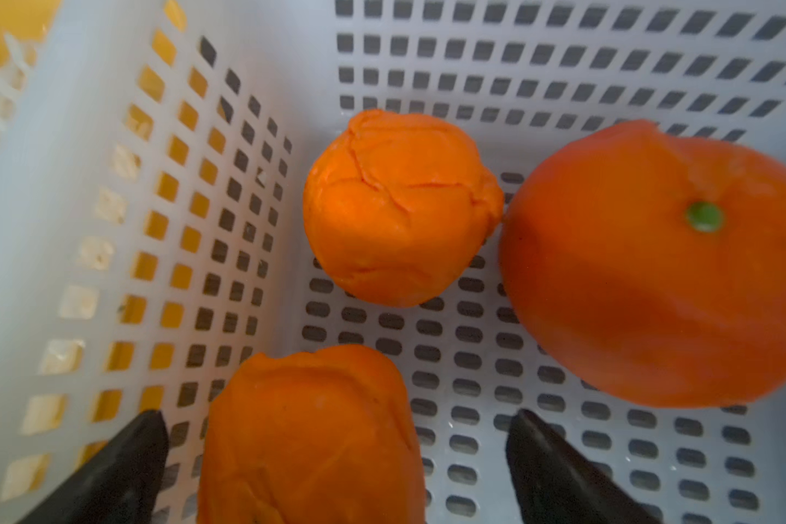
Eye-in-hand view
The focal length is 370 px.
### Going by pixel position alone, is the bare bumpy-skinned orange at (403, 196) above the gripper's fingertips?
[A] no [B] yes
[B]

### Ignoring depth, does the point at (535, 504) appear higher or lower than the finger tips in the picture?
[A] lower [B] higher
[A]

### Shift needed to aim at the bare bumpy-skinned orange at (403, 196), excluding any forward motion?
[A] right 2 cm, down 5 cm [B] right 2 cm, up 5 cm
[B]

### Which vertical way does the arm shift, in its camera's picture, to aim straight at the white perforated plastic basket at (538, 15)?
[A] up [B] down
[A]

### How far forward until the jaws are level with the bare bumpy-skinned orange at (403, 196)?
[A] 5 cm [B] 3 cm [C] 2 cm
[B]

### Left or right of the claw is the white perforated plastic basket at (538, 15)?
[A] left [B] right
[B]

